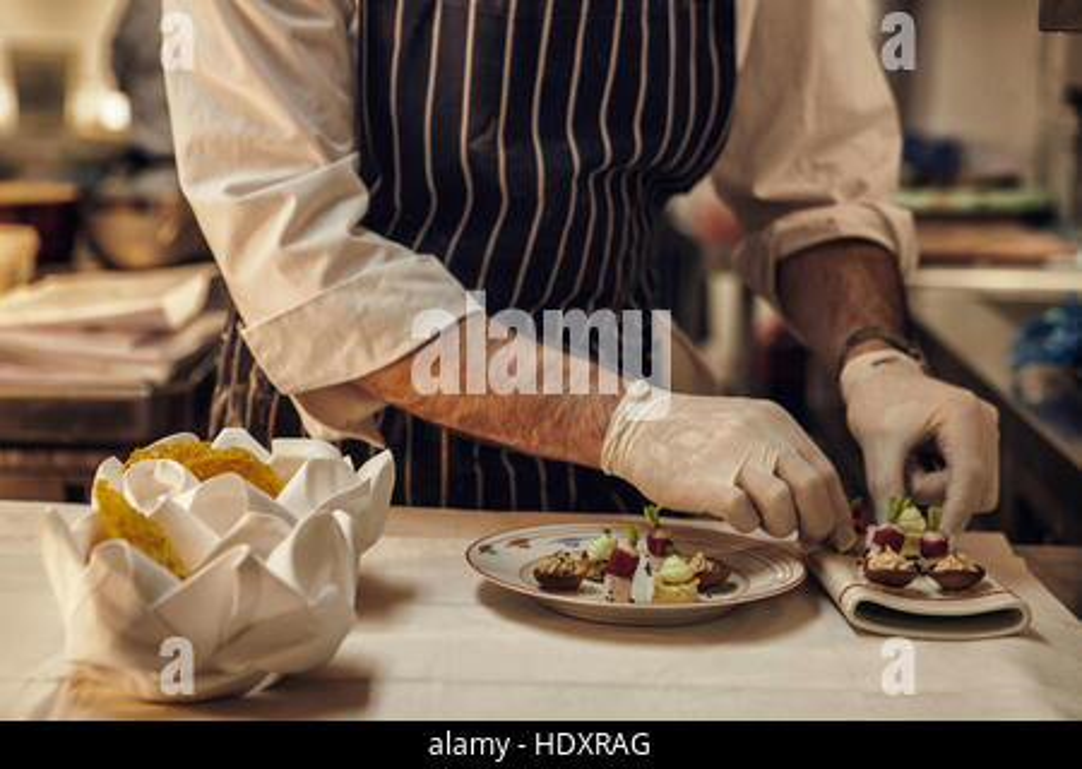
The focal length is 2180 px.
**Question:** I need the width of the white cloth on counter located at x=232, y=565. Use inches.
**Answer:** 8.4 in

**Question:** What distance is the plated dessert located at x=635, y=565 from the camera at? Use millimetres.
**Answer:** 1534 mm

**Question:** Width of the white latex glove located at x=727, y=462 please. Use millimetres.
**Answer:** 91 mm

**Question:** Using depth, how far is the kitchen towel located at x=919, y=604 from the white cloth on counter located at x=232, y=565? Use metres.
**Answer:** 0.490 m

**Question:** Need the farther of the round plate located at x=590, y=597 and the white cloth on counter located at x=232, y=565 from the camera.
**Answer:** The round plate

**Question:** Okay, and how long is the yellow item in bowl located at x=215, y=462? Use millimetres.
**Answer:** 106 mm

